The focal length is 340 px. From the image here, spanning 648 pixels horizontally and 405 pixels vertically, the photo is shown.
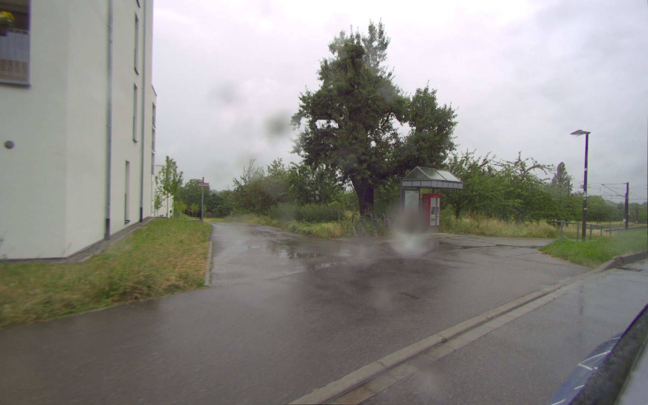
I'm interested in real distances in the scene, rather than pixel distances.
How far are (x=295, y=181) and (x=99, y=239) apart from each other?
1801 cm

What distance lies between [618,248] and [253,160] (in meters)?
40.2

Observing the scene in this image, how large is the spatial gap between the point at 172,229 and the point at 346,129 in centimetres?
866

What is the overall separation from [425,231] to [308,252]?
941 centimetres

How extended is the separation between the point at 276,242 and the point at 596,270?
8021 millimetres

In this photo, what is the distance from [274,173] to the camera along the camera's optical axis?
120ft

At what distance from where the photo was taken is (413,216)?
16077 mm

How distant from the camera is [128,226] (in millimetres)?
13599

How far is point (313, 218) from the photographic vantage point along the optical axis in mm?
16545

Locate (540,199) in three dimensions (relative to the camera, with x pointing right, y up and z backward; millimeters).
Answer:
(19979, -124, -30319)

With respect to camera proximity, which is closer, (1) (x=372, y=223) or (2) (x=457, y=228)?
(1) (x=372, y=223)

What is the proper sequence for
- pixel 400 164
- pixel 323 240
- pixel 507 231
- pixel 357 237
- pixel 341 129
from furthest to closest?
pixel 507 231, pixel 400 164, pixel 341 129, pixel 357 237, pixel 323 240

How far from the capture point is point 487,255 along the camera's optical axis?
29.5 feet

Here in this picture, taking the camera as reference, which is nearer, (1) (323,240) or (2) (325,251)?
(2) (325,251)

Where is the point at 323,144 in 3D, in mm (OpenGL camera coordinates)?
(201, 2985, -19377)

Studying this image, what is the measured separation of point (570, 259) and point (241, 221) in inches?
1064

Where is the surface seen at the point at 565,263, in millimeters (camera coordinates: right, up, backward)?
(5844, -1484, -7963)

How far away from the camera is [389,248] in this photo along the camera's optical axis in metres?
9.72

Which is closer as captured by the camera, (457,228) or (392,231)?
(392,231)

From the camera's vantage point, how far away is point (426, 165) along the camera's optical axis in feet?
53.7

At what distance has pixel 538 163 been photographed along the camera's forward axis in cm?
2775

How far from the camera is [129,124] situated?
1362 centimetres

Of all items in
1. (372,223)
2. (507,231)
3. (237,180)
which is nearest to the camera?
(372,223)
